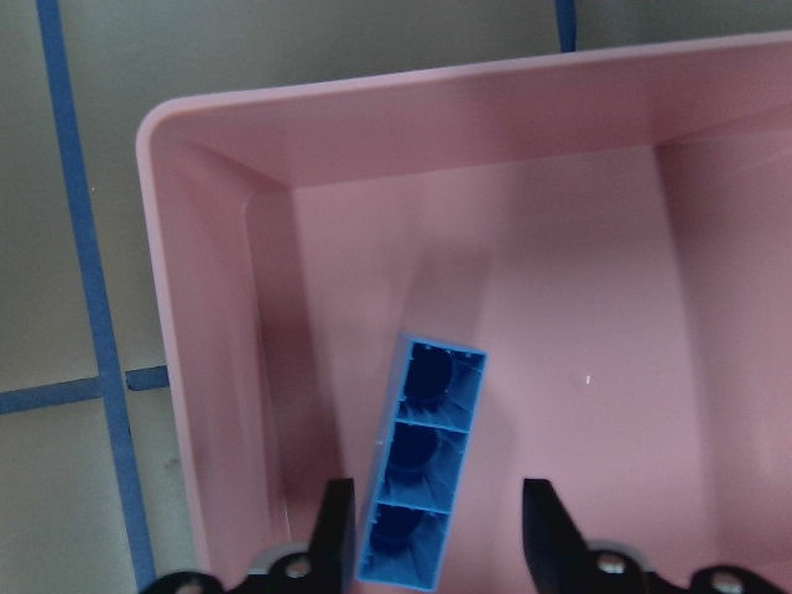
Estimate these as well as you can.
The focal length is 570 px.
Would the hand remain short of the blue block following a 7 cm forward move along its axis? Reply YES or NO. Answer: YES.
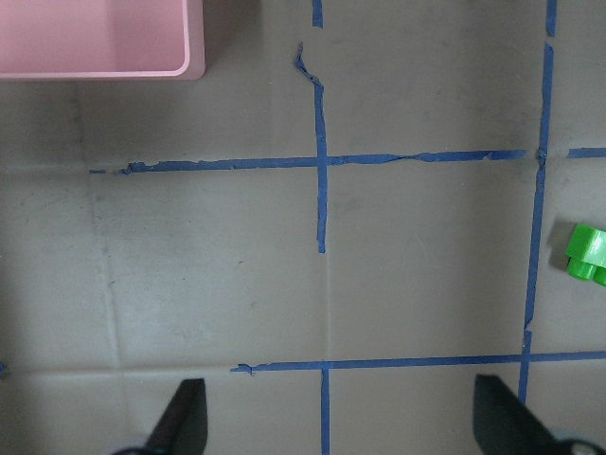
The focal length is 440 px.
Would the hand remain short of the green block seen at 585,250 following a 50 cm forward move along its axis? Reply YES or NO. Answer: NO.
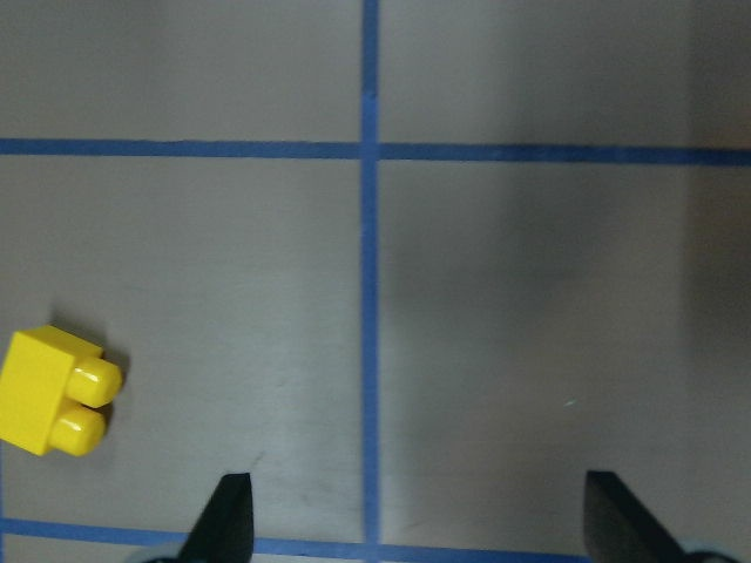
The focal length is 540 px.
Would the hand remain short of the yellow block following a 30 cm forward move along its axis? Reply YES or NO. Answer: NO.
